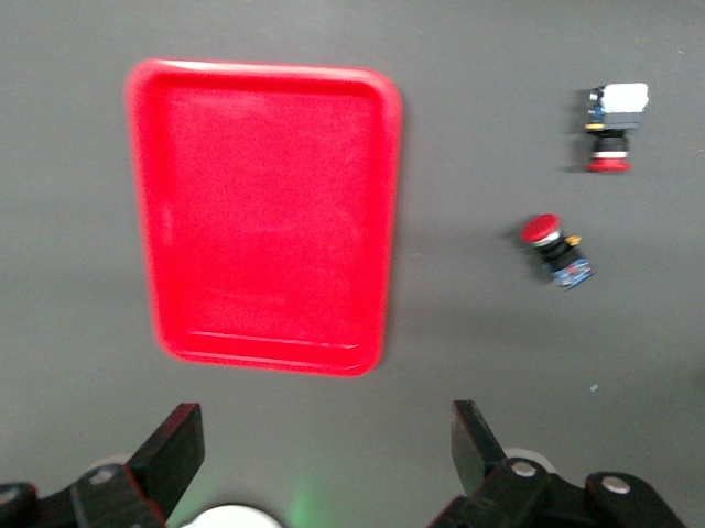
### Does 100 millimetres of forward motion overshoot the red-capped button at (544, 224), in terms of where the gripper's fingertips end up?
no

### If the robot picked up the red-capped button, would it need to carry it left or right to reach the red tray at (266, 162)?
left

